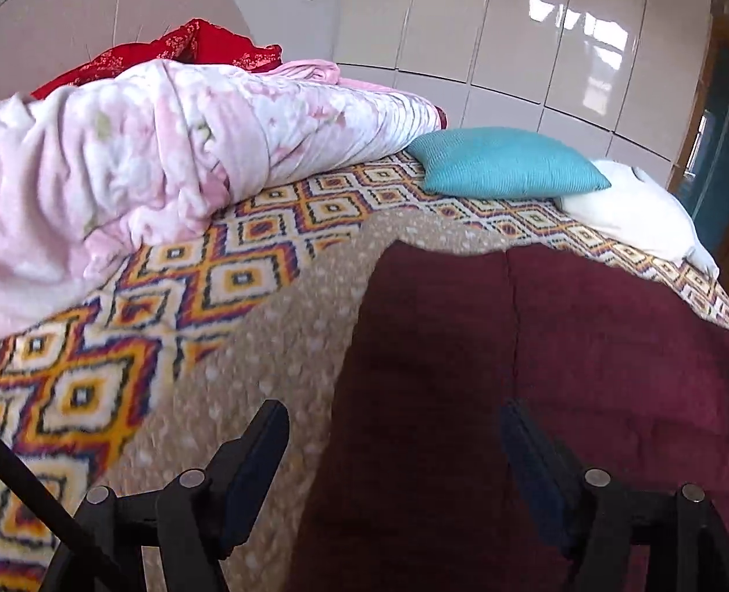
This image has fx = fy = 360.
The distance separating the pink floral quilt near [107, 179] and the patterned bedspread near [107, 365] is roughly 9.6 inches.
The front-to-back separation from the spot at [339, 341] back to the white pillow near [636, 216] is 12.1 inches.
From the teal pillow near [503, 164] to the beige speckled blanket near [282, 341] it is 23.2 inches.
